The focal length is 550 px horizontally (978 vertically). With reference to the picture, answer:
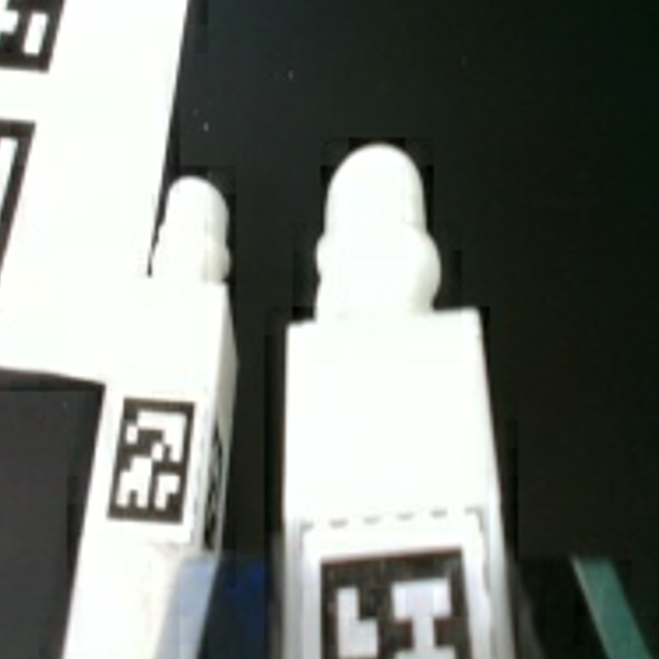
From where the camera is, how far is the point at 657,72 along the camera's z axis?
23.4 cm

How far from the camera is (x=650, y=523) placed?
0.181 m

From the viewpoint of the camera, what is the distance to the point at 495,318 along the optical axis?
0.199 m

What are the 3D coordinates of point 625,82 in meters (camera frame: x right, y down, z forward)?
(0.126, -0.059, 0.232)

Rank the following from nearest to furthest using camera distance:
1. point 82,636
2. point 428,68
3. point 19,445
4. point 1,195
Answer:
point 82,636 < point 19,445 < point 1,195 < point 428,68

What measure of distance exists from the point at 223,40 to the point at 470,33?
0.105 metres

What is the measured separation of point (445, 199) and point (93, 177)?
132mm

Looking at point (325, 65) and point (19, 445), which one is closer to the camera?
point (19, 445)

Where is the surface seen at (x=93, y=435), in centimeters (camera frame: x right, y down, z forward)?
(-7.5, 1.9, 18.2)

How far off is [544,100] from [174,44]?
15.3cm

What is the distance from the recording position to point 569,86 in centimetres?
23.0

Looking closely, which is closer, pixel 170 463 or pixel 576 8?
pixel 170 463

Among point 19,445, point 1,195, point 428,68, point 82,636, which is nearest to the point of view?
point 82,636

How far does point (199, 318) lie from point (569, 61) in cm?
17.0

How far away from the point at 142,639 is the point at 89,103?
130 mm

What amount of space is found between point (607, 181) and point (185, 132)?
167 mm

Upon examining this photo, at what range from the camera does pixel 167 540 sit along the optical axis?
0.475 feet

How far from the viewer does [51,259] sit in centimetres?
19.9

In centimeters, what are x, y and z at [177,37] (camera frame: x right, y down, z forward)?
(-6.2, -6.7, 23.0)

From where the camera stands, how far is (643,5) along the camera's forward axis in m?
0.245

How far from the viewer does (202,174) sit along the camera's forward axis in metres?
0.212

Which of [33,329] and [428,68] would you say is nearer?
[33,329]

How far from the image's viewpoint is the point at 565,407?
191 millimetres
